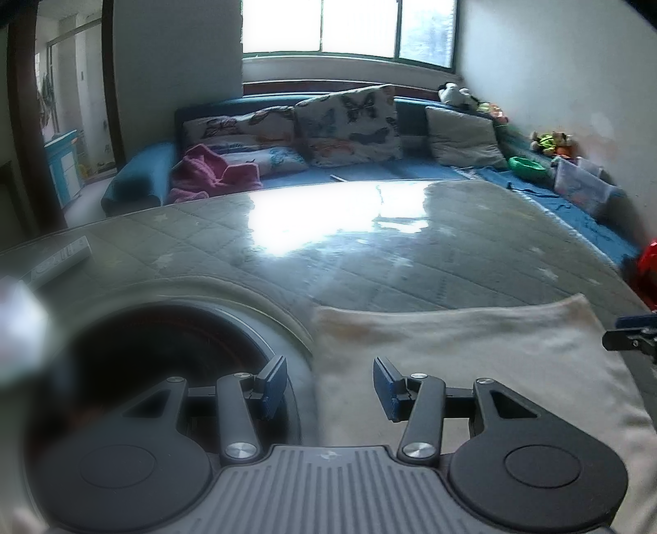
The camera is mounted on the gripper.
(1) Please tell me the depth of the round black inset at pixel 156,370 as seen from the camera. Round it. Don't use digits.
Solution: nineteen centimetres
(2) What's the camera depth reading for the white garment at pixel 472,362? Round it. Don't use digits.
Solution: twenty centimetres
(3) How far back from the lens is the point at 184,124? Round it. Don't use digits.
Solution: one hundred thirty-one centimetres
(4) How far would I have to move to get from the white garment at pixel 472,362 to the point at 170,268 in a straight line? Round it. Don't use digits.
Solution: twenty-nine centimetres
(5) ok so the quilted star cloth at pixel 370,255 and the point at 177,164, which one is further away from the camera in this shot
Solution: the point at 177,164
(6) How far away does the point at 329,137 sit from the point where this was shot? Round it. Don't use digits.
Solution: one hundred fifty-four centimetres
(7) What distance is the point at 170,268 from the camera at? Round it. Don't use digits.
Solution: twenty-eight centimetres
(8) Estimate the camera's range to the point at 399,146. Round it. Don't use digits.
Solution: one hundred sixty-nine centimetres
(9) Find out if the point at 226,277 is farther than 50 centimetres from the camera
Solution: no
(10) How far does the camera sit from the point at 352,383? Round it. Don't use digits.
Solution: nineteen centimetres
